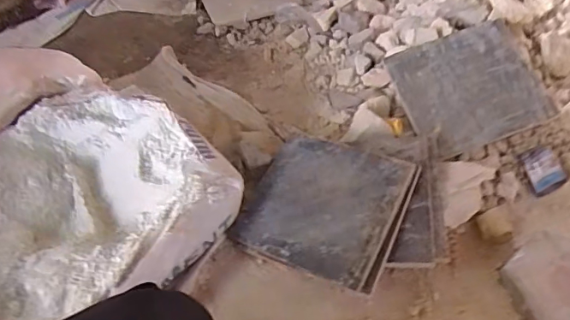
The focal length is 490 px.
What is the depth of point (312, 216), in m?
0.85
